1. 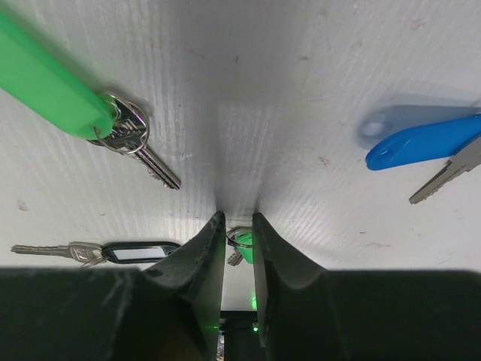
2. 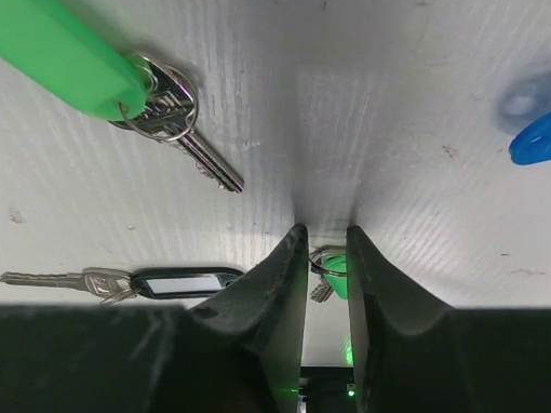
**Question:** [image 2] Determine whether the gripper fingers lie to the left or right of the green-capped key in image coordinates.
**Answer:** right

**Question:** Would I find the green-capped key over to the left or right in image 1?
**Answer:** left

